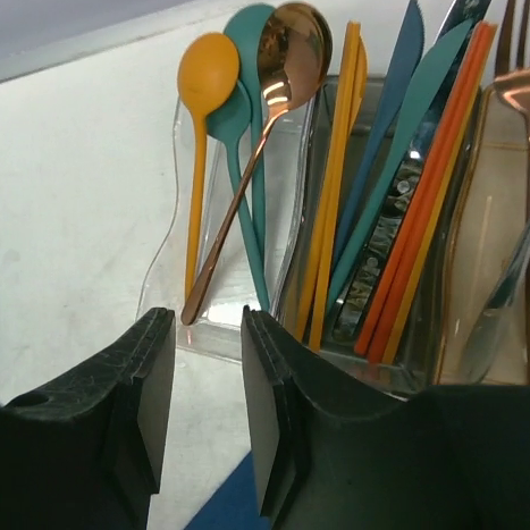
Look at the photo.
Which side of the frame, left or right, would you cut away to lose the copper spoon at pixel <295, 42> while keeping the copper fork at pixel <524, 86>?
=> left
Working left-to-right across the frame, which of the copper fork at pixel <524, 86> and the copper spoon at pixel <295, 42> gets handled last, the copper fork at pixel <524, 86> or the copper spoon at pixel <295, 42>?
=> the copper fork
